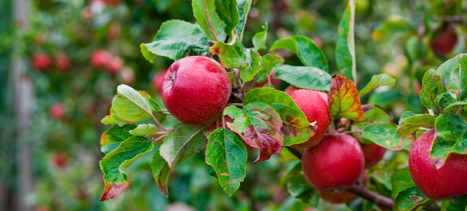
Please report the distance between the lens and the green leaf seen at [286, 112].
39.4 cm.
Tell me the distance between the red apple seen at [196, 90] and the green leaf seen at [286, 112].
9.3 cm.
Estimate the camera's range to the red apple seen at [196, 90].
39.3 cm.
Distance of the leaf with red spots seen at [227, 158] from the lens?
38.6 cm.
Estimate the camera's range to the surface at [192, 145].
43.3 cm.
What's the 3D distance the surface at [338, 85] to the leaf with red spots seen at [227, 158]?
14.8 cm.
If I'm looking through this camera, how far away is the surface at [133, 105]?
41.5 cm.
